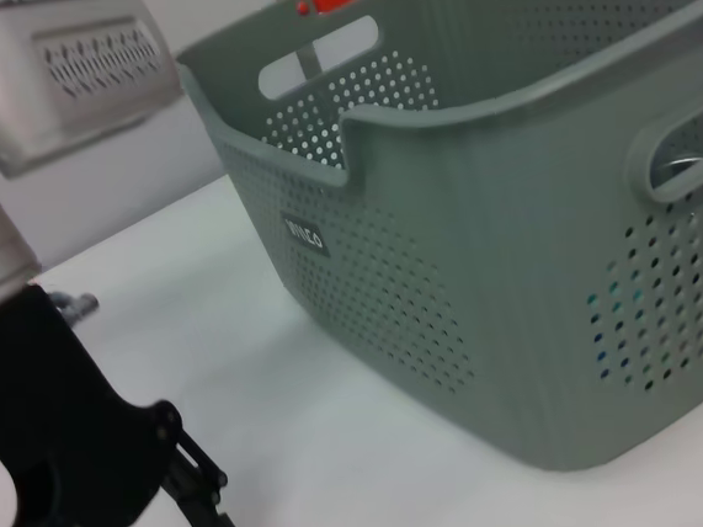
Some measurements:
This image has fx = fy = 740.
Query: So how much further back is the spot at 378,58 than the spot at 333,373, then? In cm, please.
Result: 11.9
Query: So how much further back is the spot at 474,4 than the storage bin seen at 473,243, then? In cm, please.
Result: 29.7
Query: So how much further back is the spot at 356,370 than the spot at 441,358, then? In cm, please.
Result: 11.5
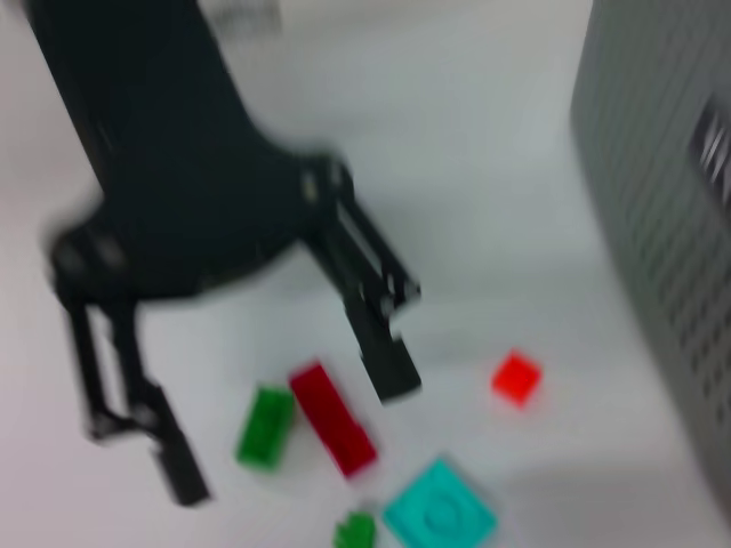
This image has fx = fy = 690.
Query: So how much further back is the spot at 548,216 than the dark red block seen at 331,418, then? In cm, please.
Result: 6.2
